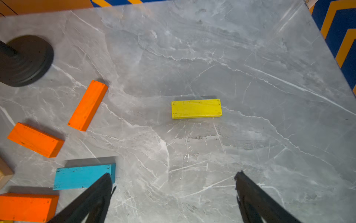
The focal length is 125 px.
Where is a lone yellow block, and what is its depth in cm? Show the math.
Position in the image: (196, 108)
Edge pixels: (171, 110), (221, 107)
Apparent size = √((221 - 171)² + (110 - 107)²) = 50 px
Real size ≈ 8.9 cm
Depth = focal length · real size / apparent size = 125 · 8.9 / 50 = 22.2 cm
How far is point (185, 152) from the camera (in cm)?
21.9
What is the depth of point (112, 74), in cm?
26.5
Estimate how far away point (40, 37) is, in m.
0.295
